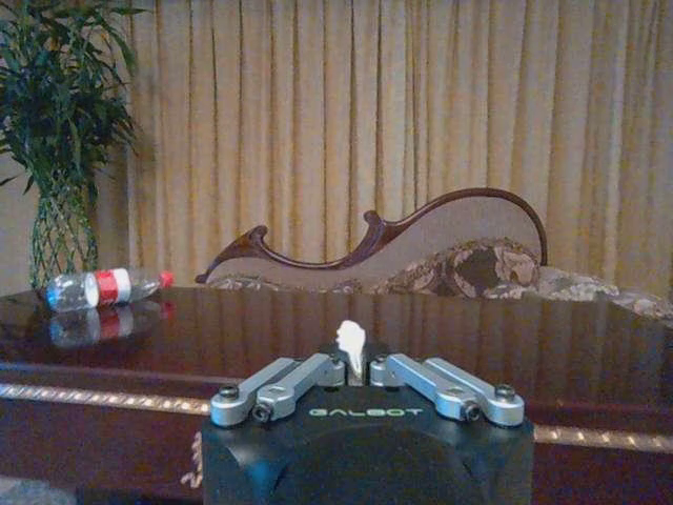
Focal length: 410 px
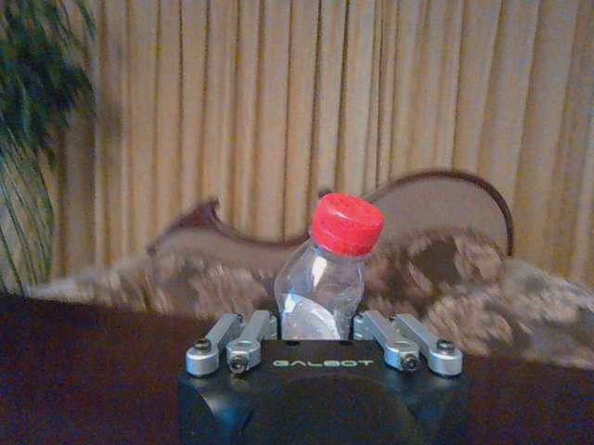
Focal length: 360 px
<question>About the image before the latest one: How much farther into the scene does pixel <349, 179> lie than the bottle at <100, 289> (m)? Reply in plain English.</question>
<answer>Pixel <349, 179> sits 1.81 m further back.</answer>
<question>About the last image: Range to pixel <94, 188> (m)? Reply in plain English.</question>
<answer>That's 2.49 m.</answer>
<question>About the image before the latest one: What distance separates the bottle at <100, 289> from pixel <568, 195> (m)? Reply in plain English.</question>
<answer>Best guess: 2.46 m.</answer>
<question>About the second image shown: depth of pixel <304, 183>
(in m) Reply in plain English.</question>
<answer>Maybe 2.21 m.</answer>
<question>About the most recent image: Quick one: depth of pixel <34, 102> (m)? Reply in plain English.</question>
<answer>Close to 1.73 m.</answer>
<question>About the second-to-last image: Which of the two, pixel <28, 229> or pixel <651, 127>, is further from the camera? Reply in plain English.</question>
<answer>Pixel <28, 229> sits farther back.</answer>
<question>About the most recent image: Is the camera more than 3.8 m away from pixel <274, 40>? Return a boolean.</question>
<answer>False</answer>
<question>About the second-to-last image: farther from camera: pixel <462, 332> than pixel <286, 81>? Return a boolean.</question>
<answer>False</answer>
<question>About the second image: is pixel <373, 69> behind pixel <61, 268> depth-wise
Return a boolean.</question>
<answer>False</answer>
